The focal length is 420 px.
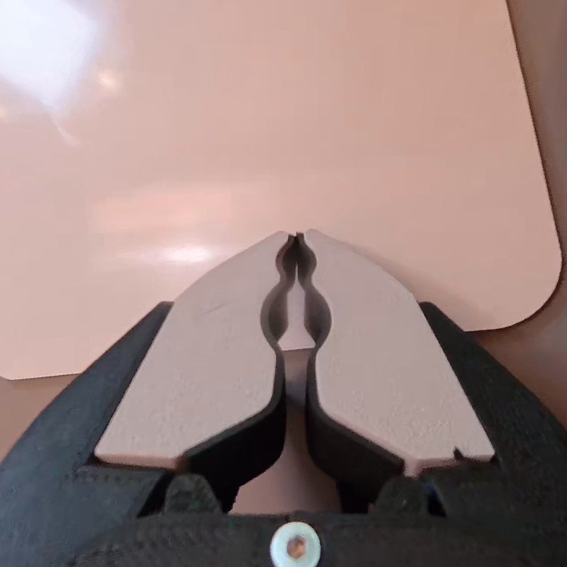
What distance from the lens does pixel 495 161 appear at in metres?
0.131

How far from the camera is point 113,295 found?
0.172 meters

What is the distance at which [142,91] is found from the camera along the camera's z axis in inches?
6.92

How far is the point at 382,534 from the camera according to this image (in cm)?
5.2

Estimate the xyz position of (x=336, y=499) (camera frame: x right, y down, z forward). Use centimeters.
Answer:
(1.8, 7.1, 14.0)

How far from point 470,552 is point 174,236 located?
0.142m

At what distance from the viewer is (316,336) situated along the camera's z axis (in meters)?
0.104

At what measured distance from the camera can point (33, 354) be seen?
18.3cm

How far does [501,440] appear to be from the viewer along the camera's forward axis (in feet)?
0.219

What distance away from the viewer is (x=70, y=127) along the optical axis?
0.186 meters

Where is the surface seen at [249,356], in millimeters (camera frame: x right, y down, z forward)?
(-6, 14, 83)

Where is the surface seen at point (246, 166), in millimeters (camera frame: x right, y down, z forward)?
(-14, -45, 158)

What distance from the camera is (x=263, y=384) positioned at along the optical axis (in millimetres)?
77
